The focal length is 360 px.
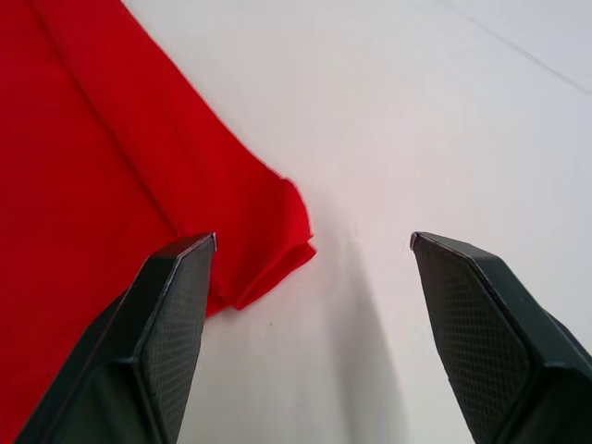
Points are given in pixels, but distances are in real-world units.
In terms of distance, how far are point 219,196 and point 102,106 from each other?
7.1 centimetres

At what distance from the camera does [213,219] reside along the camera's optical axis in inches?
5.03

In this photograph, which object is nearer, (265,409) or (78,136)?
(265,409)

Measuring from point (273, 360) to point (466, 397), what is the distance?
0.055 meters

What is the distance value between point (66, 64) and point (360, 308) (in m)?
0.171

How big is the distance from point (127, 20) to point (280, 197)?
137 millimetres

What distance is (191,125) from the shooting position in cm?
15.1

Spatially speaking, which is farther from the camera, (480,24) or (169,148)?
(480,24)

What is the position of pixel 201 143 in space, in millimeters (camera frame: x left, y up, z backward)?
(38, 30, -146)

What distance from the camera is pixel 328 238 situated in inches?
5.12

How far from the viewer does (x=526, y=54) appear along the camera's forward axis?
214 millimetres

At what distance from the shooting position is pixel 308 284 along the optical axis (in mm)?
121

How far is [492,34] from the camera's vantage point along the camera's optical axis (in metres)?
0.222

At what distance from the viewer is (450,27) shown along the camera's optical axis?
0.223 meters

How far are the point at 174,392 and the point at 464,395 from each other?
0.186 ft

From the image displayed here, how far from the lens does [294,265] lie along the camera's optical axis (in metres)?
0.120

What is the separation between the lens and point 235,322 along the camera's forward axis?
112mm

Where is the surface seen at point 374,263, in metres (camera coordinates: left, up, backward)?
(-0.027, -0.015, -0.127)

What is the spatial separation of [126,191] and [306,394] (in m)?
0.095

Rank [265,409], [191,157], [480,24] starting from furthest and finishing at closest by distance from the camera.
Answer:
[480,24] > [191,157] > [265,409]

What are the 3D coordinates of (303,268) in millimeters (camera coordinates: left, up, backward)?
(-3, -17, -123)

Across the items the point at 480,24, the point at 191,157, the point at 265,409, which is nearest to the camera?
the point at 265,409
